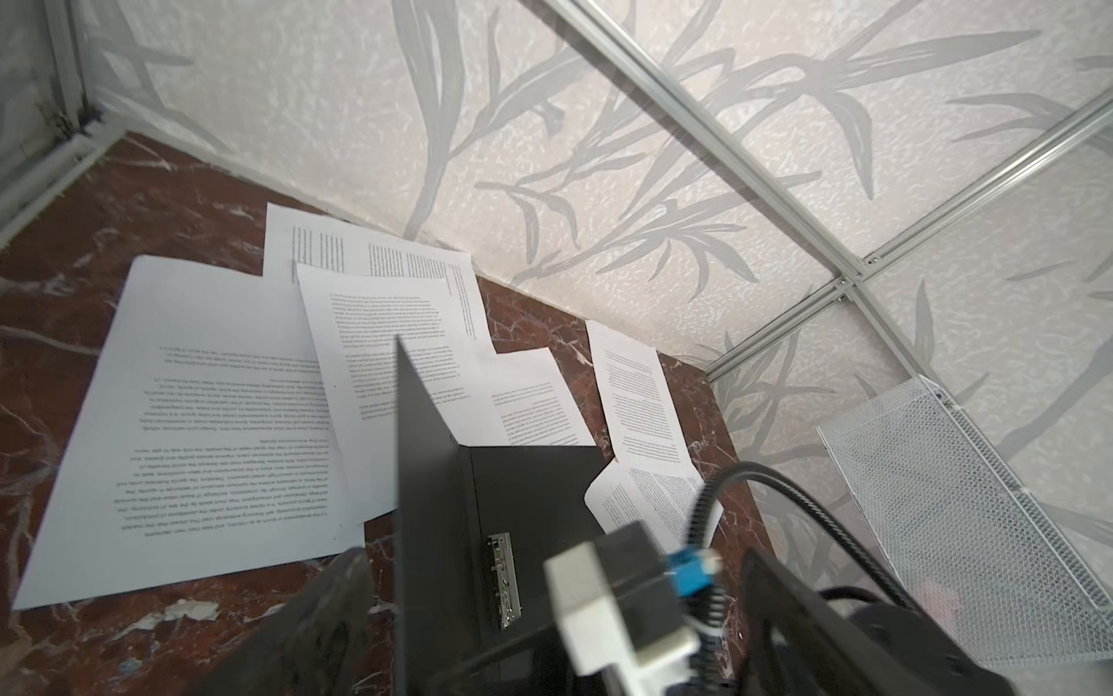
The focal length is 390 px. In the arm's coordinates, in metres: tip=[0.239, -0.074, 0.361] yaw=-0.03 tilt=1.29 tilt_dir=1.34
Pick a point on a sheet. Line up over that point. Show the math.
Sheet: at (199, 486)
Where the gripper would land: (297, 693)
Gap right in the picture ≈ -0.126 m
Gap up in the picture ≈ 0.122 m
Picture right, in the arm's axes = (cos(yaw), sin(yaw)) = (cos(-0.03), sin(-0.03)) = (1.000, -0.030)
Picture up, in the arm's axes = (-sin(yaw), cos(yaw)) = (0.030, 1.000)
Move = gap right * picture right + gap up * picture up = -0.126 * (1.000, -0.030) + 0.122 * (0.030, 1.000) = (-0.122, 0.126) m
New position = tip + move = (0.239, -0.074) + (-0.122, 0.126) = (0.117, 0.052) m
Length of the move = sqrt((-0.122)^2 + 0.126^2) = 0.175 m
Already lined up (within 0.02 m)? 0.175 >= 0.02, so no
